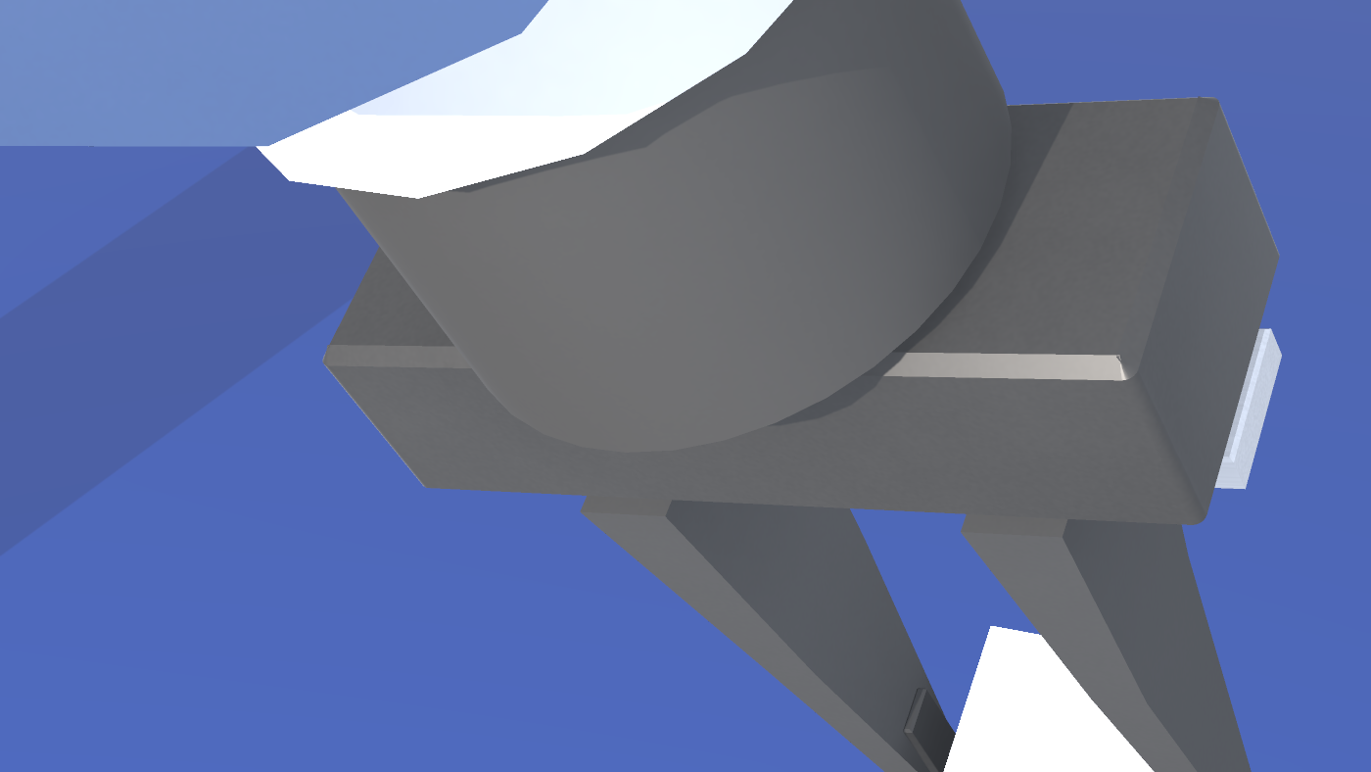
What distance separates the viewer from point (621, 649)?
32.31 inches

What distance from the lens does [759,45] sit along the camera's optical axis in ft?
0.82

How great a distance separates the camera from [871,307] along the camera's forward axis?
275mm

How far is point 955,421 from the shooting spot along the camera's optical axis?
28.8 centimetres

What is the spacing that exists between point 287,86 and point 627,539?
148 millimetres

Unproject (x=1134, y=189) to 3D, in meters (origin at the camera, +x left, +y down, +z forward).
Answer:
(-0.049, -0.021, 0.284)

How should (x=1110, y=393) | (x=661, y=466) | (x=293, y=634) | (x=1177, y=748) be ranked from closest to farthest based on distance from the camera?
(x=1110, y=393), (x=661, y=466), (x=1177, y=748), (x=293, y=634)

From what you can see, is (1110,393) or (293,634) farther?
(293,634)

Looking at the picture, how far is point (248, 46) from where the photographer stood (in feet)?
0.66

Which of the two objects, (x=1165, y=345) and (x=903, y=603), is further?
(x=903, y=603)

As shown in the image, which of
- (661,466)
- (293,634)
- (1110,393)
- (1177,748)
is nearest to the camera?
(1110,393)

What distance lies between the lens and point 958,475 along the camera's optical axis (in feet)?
0.97

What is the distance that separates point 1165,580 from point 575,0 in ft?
0.48

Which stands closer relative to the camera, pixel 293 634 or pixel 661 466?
pixel 661 466

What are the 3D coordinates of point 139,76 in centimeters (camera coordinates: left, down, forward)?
(4.2, -2.4, 20.4)

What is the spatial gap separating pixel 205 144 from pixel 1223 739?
0.21 metres

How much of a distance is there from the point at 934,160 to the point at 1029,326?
0.81 inches

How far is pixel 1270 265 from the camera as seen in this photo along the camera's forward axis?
0.30 metres

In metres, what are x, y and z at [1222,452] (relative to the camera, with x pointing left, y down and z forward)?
(-0.060, 0.007, 0.292)

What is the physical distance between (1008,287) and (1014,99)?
33.10 inches

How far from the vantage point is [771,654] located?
1.202ft

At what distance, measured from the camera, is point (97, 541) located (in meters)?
0.87

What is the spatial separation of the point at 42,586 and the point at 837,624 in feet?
1.73
